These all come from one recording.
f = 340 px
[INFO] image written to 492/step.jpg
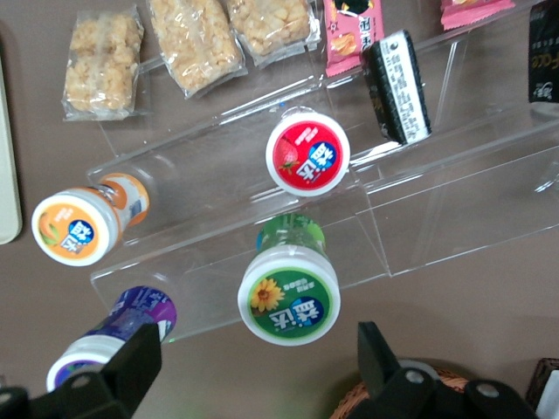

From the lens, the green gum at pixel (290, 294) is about 17.8 cm away.
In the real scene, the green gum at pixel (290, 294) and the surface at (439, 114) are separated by 29.2 cm, point to point.
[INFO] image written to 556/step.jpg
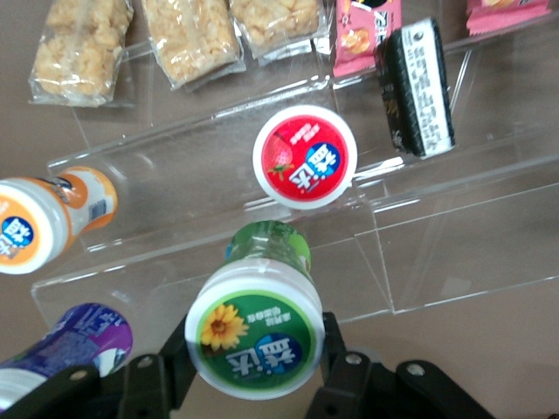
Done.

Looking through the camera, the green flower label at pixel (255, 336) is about 12.8 cm away.
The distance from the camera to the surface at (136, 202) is 35.8 cm.
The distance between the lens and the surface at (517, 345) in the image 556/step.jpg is 38.5 cm.
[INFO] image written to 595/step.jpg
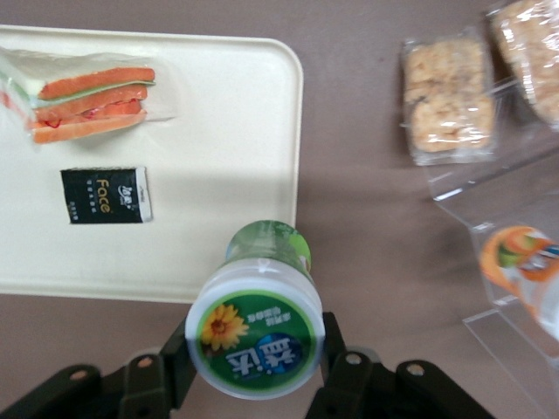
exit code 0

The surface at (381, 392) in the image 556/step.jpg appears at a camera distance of 9.6 cm.
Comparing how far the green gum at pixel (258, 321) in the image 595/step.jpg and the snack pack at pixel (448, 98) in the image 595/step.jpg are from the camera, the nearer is the green gum.
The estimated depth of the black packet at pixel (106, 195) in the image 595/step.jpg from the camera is 31.3 cm.
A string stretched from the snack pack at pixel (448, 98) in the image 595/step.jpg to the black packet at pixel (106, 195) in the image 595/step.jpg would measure 31.4 cm.
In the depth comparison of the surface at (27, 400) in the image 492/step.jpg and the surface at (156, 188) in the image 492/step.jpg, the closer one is the surface at (27, 400) in the image 492/step.jpg.
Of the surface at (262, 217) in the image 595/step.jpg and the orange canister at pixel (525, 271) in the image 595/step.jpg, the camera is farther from the surface at (262, 217) in the image 595/step.jpg.
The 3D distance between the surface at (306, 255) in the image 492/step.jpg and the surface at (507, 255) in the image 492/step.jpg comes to 35.3 cm.
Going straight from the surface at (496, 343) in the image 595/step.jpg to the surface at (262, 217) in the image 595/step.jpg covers 30.9 cm.
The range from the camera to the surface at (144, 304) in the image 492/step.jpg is 25.2 cm.
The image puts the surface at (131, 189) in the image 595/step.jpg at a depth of 31.3 cm.
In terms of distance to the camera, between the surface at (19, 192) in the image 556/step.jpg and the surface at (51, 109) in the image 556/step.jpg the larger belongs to the surface at (51, 109) in the image 556/step.jpg.
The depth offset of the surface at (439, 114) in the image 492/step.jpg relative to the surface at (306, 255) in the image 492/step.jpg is 18.5 cm.
